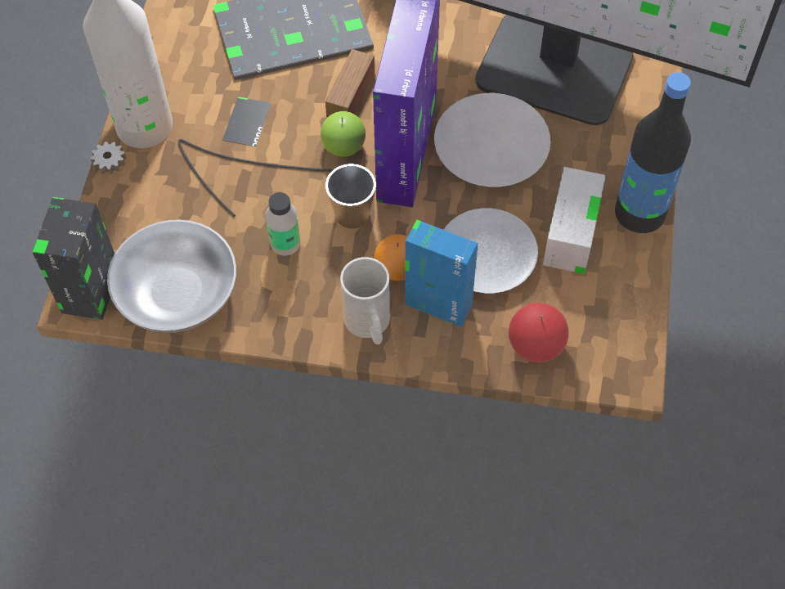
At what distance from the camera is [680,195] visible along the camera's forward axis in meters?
2.94

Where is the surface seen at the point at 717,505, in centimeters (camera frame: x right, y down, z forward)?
(65.7, 42.5, 257.3)

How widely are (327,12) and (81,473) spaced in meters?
1.12

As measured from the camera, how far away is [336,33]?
2048mm

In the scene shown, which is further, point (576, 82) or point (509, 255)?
point (576, 82)

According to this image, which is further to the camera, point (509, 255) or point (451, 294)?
point (509, 255)

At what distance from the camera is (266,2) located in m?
2.08

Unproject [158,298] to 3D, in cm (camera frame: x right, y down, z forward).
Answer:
(-33.4, 0.6, 181.3)

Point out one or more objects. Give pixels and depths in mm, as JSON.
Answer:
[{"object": "bottle", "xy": [282, 225], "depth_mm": 1785}, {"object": "card", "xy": [246, 121], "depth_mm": 1972}]

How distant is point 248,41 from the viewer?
204.1cm

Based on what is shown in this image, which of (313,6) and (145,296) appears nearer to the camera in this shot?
(145,296)

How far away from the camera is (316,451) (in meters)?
2.64

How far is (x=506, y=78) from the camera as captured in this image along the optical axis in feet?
6.56

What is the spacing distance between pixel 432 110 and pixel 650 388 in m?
0.55

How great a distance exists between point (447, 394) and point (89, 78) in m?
1.22

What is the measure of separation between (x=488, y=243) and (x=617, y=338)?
23.4cm

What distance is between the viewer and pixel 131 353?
108.35 inches

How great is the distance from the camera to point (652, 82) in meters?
2.01
